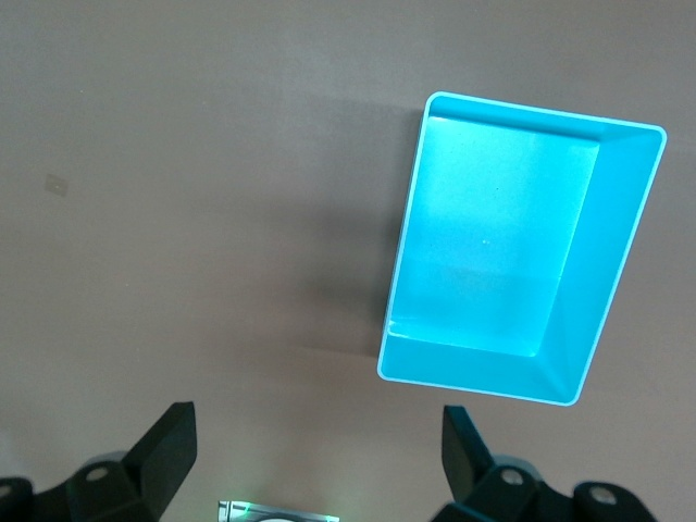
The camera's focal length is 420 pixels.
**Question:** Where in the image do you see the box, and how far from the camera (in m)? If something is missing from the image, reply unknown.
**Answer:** [609, 250], 0.465 metres

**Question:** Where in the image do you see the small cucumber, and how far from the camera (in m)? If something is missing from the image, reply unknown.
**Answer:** unknown

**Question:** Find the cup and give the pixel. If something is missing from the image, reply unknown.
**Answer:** unknown

